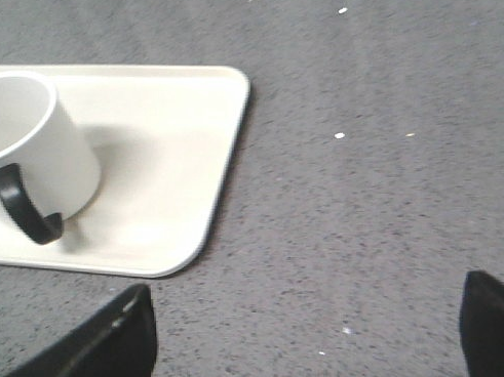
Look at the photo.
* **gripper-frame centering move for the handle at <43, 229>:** left by 17.4 cm and down by 7.8 cm
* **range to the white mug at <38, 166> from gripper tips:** 28.9 cm
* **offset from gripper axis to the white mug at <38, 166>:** left by 18.1 cm and down by 4.1 cm
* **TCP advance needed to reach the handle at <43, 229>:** 20.1 cm
